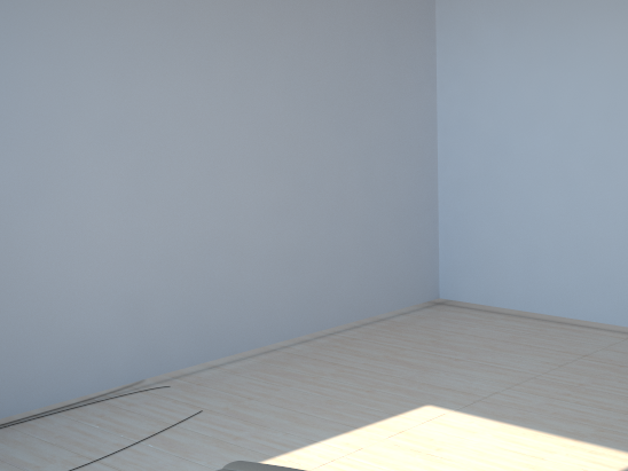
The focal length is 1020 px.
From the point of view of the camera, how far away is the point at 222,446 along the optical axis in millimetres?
4652

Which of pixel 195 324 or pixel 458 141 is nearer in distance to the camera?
pixel 195 324

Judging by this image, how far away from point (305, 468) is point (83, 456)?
1016mm

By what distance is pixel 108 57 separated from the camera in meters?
5.32

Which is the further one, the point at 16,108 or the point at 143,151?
the point at 143,151

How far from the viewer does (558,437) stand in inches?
179

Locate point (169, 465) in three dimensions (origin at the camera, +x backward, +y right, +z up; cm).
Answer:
(-444, -62, -99)

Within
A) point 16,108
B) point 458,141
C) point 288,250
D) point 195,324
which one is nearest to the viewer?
point 16,108

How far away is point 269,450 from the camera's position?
4560 millimetres

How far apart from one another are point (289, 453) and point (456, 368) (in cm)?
153

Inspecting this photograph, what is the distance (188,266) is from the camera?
5788 millimetres

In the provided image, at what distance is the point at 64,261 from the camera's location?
5.25m

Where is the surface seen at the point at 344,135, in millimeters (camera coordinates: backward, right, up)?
(-6579, 198, 643)

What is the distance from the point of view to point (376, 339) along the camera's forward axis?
21.2 ft

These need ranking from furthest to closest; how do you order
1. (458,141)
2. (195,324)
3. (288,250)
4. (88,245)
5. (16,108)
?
(458,141)
(288,250)
(195,324)
(88,245)
(16,108)

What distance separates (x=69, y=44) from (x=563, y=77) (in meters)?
3.09

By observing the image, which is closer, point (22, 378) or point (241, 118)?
point (22, 378)

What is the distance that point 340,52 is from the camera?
21.3 feet

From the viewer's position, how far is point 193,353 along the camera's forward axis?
19.2 ft

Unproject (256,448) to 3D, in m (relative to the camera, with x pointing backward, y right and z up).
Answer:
(-4.60, -0.26, -0.95)

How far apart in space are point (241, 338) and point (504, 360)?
5.13ft

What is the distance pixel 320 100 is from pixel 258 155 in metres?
0.61

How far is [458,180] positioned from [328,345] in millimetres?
1639
